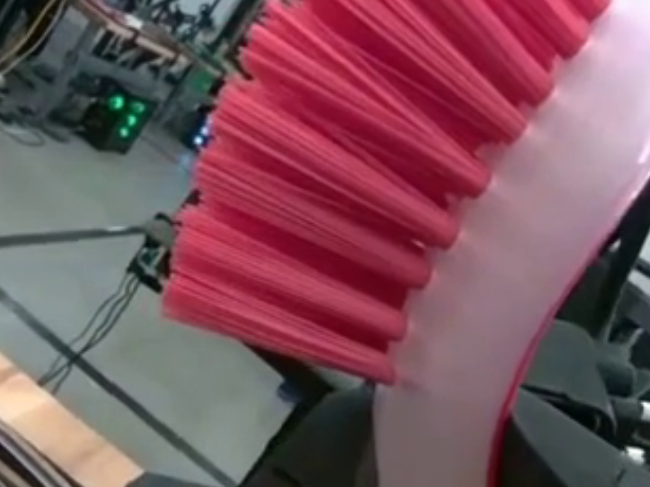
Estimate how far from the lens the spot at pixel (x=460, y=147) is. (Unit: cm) Its depth is about 7 cm.
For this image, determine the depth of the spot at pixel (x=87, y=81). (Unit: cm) Around 462 cm.
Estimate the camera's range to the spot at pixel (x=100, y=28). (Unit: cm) 432 cm, roughly.
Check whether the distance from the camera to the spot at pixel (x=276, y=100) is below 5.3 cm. no
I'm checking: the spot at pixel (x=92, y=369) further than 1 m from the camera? yes
